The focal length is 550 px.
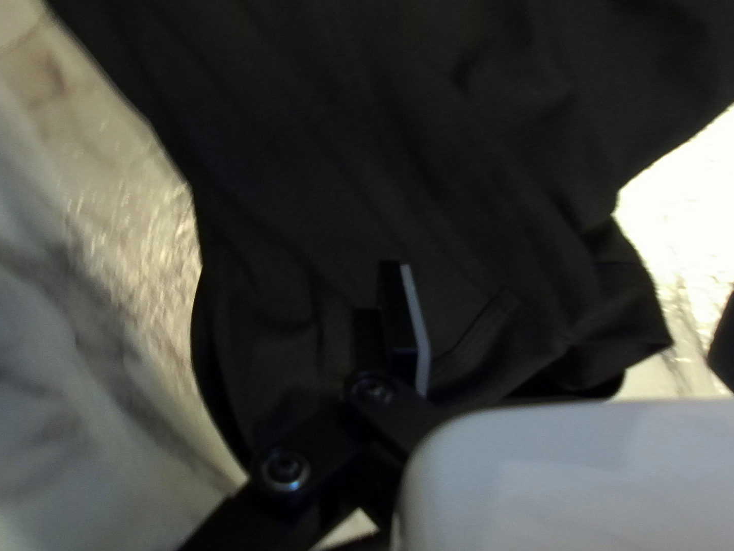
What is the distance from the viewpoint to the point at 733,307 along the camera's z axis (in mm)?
146

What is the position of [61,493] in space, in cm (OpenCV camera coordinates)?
(-17.5, 12.5, 30.3)

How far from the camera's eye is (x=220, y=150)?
19.3 centimetres

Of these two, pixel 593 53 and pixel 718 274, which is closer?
pixel 593 53

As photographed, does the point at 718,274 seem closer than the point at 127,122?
No

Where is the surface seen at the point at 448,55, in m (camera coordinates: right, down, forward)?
(0.032, -0.086, 0.220)

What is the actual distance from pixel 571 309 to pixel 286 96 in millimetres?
131

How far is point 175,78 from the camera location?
18.9cm

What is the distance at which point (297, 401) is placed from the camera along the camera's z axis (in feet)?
0.791

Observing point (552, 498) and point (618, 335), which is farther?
point (618, 335)

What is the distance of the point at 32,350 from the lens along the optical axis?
0.885 ft

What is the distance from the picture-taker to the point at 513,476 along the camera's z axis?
6.9cm

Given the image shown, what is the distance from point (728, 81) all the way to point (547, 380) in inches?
5.48

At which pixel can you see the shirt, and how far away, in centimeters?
(411, 153), 19.8 centimeters

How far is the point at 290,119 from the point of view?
0.192 m

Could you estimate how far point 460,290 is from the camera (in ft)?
0.710

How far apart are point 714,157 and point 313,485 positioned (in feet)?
0.805
